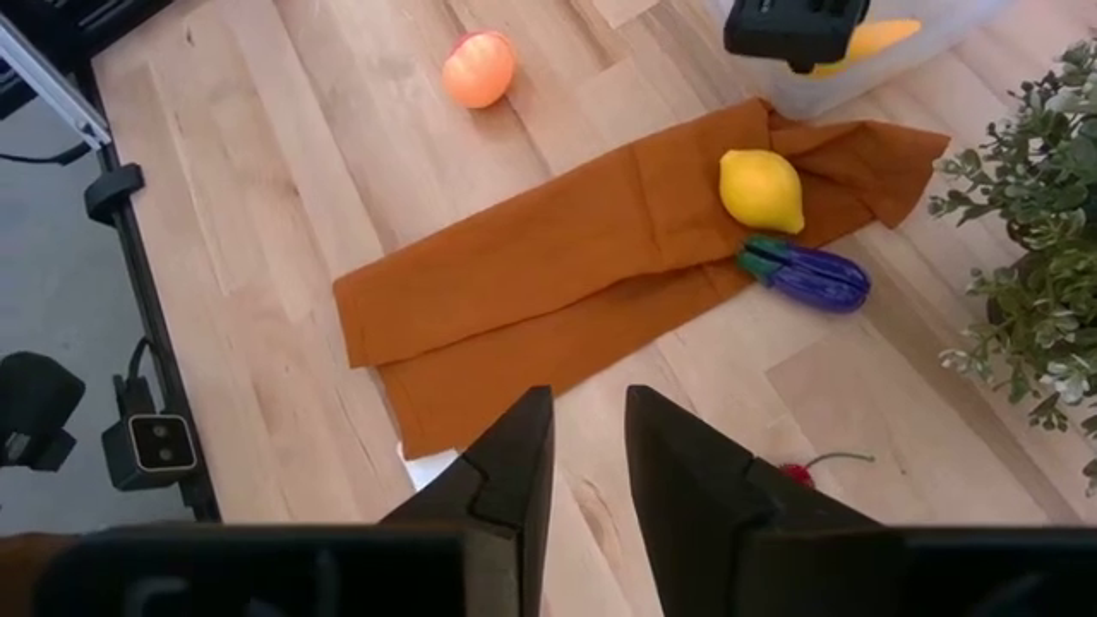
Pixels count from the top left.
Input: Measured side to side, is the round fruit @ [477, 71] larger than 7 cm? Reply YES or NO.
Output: NO
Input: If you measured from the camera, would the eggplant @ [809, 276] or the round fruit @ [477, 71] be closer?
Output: The eggplant
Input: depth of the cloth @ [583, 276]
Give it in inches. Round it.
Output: Approx. 14 in
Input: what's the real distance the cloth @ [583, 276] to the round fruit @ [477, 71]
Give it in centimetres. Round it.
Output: Approx. 17 cm
